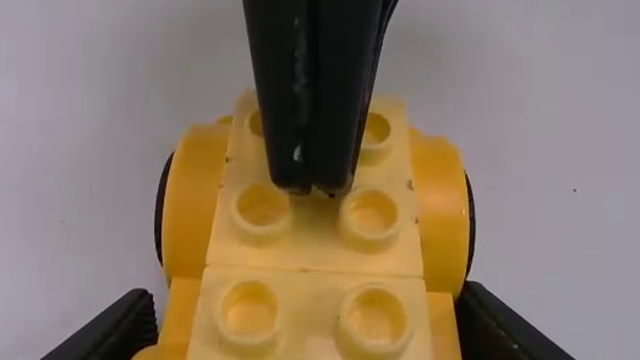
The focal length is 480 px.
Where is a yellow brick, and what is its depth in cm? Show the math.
Position in the image: (299, 349)
Opposite edges: (190, 347), (431, 347)
Size in the image = 431 - 190 = 241 px
Real size ~ 3.0 cm
Distance = focal length * real size / size in the image = 480 * 3.0 / 241 = 6.0 cm
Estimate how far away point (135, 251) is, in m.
0.11
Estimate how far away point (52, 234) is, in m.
0.11
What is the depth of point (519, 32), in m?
0.17
